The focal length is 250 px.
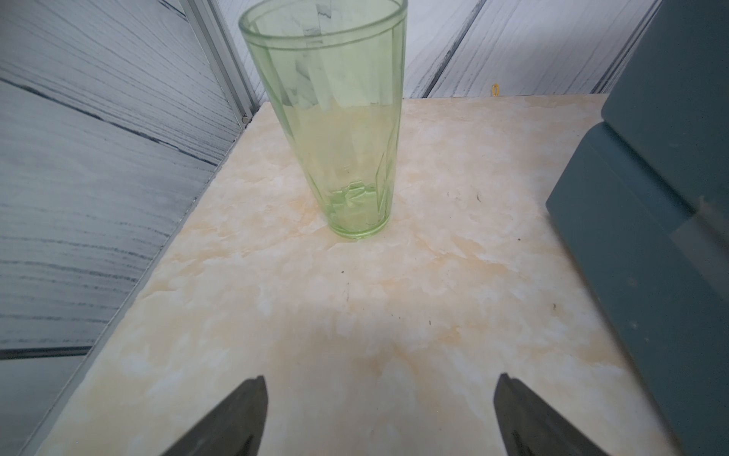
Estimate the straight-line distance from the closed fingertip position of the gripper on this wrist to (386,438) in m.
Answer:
0.066

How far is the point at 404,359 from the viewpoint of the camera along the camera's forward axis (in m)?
0.159

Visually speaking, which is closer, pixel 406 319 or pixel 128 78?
pixel 406 319

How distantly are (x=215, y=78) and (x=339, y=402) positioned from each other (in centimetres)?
40.2

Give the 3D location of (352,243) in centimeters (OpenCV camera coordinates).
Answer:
(-1.6, 0.4, 21.1)

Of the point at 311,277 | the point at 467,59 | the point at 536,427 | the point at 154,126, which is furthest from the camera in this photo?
the point at 467,59

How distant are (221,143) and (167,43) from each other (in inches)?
4.30

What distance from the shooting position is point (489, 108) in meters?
0.313

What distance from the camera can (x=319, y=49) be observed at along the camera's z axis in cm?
10.7

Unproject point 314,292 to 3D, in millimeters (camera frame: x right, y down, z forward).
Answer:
(-43, 37, 188)

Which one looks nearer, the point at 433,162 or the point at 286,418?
the point at 286,418

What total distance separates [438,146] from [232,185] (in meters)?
0.221

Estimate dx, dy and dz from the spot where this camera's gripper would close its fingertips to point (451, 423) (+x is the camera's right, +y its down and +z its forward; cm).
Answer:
(4.3, 4.4, 4.4)

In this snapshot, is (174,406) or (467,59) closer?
(174,406)

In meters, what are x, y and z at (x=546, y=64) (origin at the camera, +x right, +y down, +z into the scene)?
(0.217, -0.204, 0.317)

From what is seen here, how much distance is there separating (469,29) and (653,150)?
0.859 ft

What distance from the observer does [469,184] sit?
241 mm

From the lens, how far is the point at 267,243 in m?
0.217

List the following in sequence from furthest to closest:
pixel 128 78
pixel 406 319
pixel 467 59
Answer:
pixel 467 59 > pixel 128 78 > pixel 406 319

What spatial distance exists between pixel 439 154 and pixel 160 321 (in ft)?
0.912

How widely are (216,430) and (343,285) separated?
4.99 inches

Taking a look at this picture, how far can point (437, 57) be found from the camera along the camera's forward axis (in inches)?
12.77

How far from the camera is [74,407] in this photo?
156 millimetres

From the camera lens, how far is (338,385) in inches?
6.03

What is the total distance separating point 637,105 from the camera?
0.129m

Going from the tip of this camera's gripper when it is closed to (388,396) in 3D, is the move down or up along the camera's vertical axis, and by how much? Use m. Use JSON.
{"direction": "down", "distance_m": 0.035}

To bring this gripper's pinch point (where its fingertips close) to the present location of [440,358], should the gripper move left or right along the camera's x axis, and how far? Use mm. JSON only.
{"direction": "right", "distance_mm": 42}
